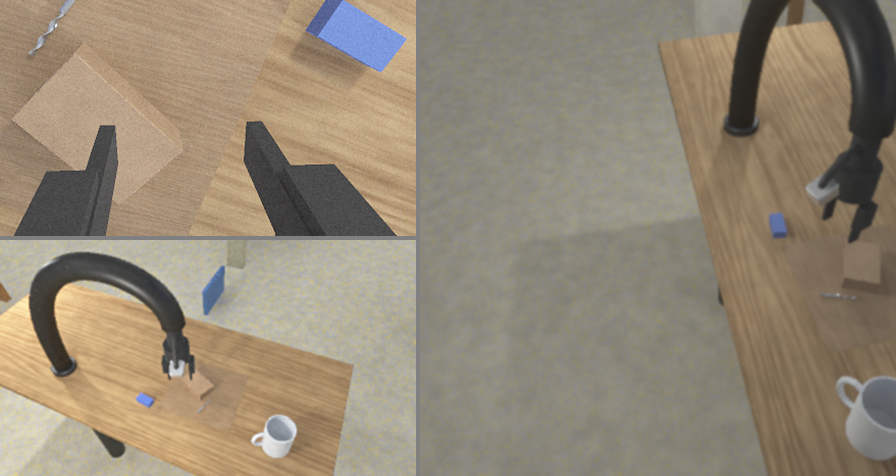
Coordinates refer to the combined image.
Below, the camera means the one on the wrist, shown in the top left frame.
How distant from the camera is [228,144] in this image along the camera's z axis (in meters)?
0.275

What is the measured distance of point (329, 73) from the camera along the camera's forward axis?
0.863ft

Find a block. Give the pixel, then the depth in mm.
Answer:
(355, 34), 232 mm

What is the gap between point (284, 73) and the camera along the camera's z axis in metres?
0.257

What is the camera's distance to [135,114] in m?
0.216

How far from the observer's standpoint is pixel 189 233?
30.8 cm

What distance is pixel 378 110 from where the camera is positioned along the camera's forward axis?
0.932 feet

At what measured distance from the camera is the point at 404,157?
0.308 metres

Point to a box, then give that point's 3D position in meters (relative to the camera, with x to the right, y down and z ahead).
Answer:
(93, 105), at (-0.075, -0.008, 0.208)

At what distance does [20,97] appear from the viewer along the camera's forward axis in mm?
228
